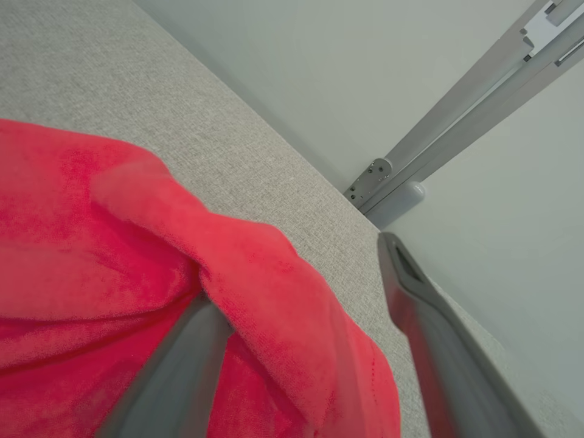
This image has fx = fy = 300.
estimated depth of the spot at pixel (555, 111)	31.3 cm
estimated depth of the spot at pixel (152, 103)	22.6 cm
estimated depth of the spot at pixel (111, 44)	23.6 cm
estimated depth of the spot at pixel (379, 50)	37.8 cm
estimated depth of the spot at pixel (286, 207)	23.3 cm
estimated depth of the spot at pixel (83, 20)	23.7 cm
